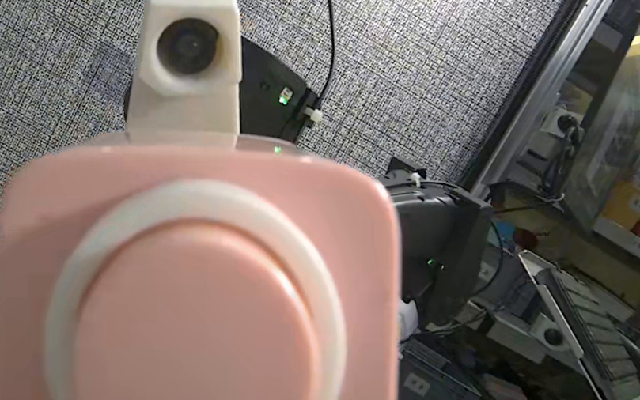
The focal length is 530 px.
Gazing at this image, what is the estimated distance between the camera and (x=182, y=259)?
2.46 inches

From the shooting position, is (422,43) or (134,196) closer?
(134,196)

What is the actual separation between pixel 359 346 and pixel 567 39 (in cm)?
78.6

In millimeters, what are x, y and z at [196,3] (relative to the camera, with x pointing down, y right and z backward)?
(-58, -38, -159)

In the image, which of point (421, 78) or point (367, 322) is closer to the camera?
point (367, 322)

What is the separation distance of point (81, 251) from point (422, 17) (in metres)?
0.732

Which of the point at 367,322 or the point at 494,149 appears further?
the point at 494,149

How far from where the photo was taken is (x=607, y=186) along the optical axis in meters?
0.847

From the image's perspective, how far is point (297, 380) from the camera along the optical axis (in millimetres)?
67

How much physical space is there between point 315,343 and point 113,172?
31mm

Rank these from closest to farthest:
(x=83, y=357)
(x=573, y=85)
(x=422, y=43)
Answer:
(x=83, y=357), (x=422, y=43), (x=573, y=85)

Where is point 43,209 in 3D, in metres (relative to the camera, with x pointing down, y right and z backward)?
(0.002, -0.035, -0.062)

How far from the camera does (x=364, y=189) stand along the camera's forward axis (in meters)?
0.074

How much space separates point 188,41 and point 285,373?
135 mm

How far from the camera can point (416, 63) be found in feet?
2.464

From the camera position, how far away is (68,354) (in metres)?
0.062

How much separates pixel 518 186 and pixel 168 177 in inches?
29.00

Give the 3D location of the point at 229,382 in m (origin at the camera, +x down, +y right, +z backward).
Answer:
(0.020, -0.011, -0.065)

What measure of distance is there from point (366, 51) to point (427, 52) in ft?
0.264

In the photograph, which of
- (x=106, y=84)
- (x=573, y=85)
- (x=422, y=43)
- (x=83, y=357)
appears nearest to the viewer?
(x=83, y=357)

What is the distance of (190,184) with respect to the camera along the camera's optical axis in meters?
0.065

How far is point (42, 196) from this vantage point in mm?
62

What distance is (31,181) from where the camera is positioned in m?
0.062
